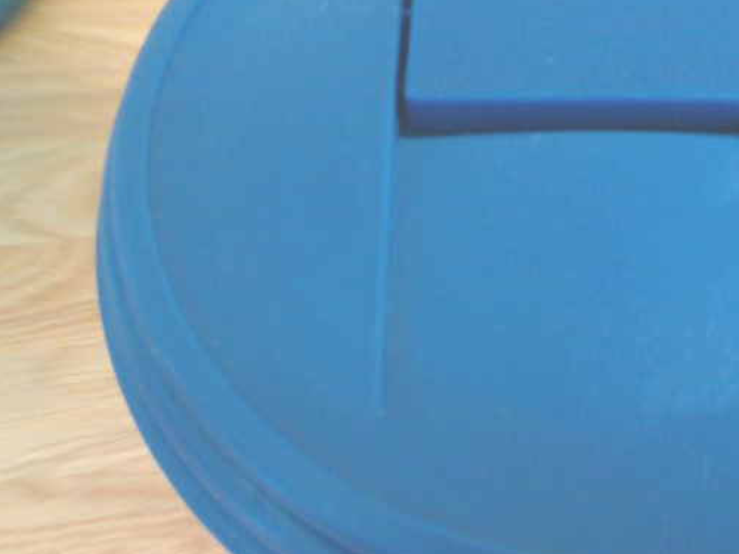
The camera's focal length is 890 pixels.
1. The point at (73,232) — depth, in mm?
365mm
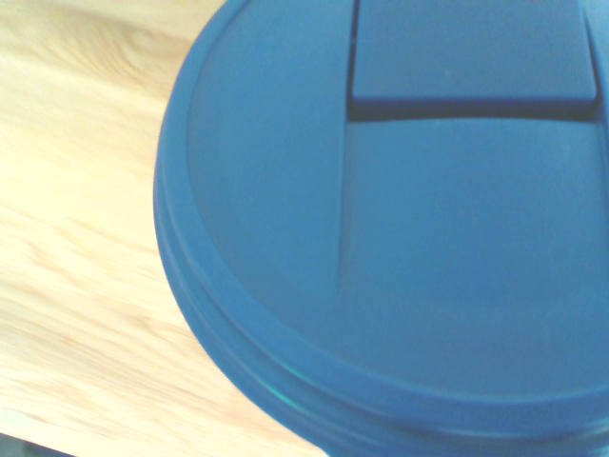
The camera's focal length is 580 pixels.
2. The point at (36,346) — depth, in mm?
396mm
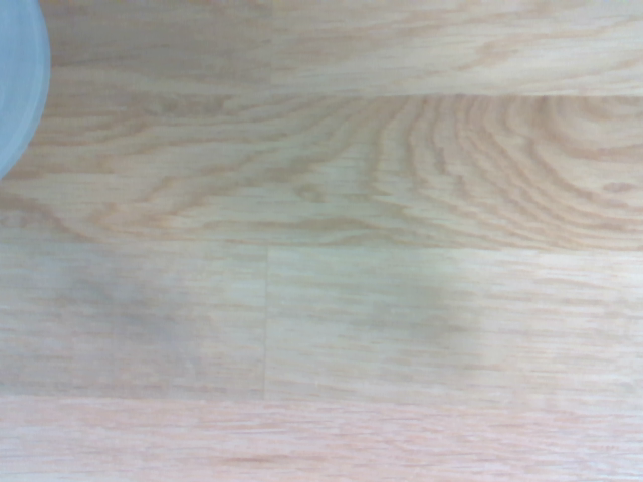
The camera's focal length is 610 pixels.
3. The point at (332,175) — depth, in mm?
208mm
